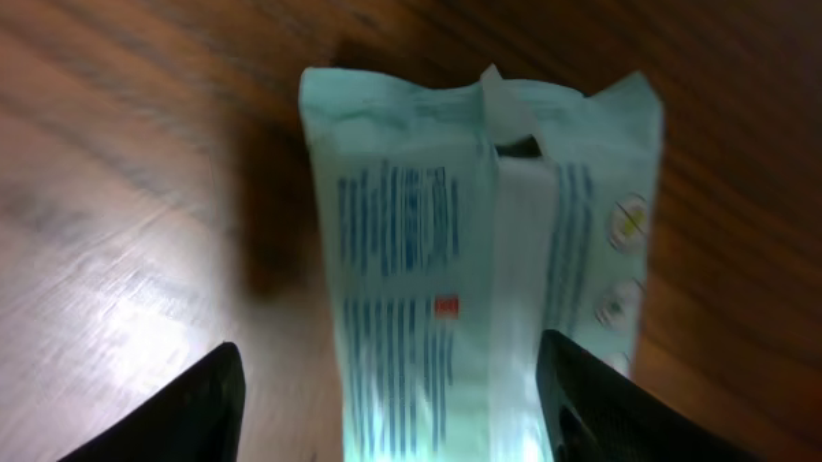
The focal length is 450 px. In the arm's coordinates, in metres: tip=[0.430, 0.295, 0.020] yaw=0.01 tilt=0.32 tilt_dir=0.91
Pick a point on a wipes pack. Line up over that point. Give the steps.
Wipes pack: at (486, 242)
Going straight down, the gripper lands at: (371, 356)
Error right in the picture ≈ 0.026 m
Error up in the picture ≈ 0.027 m
Picture right, in the arm's axes = (cos(yaw), sin(yaw)) = (cos(0.01), sin(0.01)) = (1.000, 0.010)
Picture up, in the arm's axes = (-sin(yaw), cos(yaw)) = (-0.010, 1.000)
Move = error right · picture right + error up · picture up = 0.026 · (1.000, 0.010) + 0.027 · (-0.010, 1.000) = (0.026, 0.027) m
Goal = tip + move = (0.430, 0.295) + (0.026, 0.027) = (0.456, 0.322) m
Distance to move = √(0.026² + 0.027²) = 0.037 m
Lined up already (within 0.02 m)? 0.037 ≥ 0.02, so no
